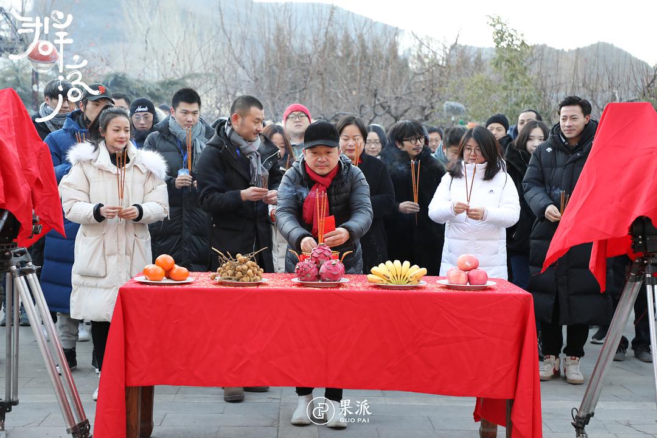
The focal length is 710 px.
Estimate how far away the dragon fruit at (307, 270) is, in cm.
361.1
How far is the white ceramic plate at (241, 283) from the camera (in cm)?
360.2
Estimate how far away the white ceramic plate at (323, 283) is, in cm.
358.2
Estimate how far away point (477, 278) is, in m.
3.633
